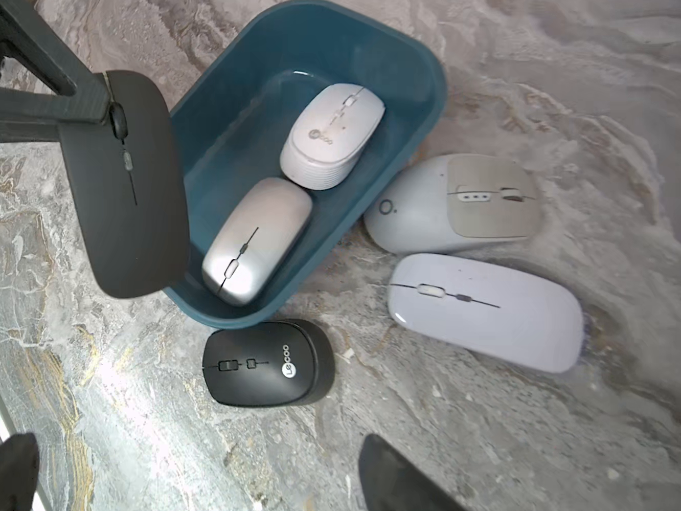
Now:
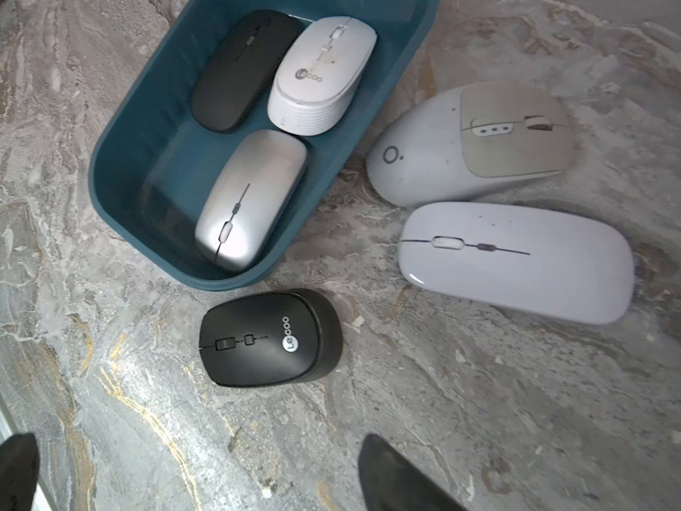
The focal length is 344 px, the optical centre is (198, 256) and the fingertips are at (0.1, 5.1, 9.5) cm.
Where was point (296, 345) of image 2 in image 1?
[294, 372]
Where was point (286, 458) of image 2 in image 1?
[277, 474]
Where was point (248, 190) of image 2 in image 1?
[257, 232]
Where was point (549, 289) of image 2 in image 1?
[514, 338]
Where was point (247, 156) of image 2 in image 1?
[258, 200]
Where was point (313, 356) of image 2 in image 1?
[308, 383]
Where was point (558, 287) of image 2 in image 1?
[521, 337]
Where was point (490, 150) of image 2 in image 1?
[471, 214]
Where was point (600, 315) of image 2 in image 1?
[554, 364]
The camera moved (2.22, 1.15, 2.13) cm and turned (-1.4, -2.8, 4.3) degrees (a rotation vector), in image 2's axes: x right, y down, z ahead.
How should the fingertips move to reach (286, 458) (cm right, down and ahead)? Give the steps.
Same point in image 1: (277, 474)
Lens distortion: small
With the camera's turn undone = (277, 474) rotated by (1.4, 2.8, -4.3) degrees = (309, 458)
Shift in x = 309 − 286 = 23 px
Pixels from centre = 309 − 198 = 111 px
Depth = (focal length × move right − pixels from centre × move ahead) / shift = (344 × 2.22 − 111 × 2.13) / 23 = (763.68 − 236.43) / 23 = 527.25 / 23 = 22.9 cm
Right of the camera ≈ 5.9 cm
Down from the camera ≈ 12.5 cm
From the fingertips = (right, down, depth) − fingertips = (5.9, 12.5, 22.9) − (0.1, 5.1, 9.5) = (5.8, 7.4, 13.4) cm
Between the fingers? no
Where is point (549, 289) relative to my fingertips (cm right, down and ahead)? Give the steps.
Same point in image 1: (514, 338)
Lens distortion: small, but non-square pixels can throw off triangulation
Depth ≈ 18.9 cm
Right of the camera ≈ 19.4 cm
Down from the camera ≈ 1.7 cm
From the fingertips = (right, down, depth) − fingertips = (19.4, 1.7, 18.9) − (0.1, 5.1, 9.5) = (19.3, -3.4, 9.4) cm
Between the fingers? no
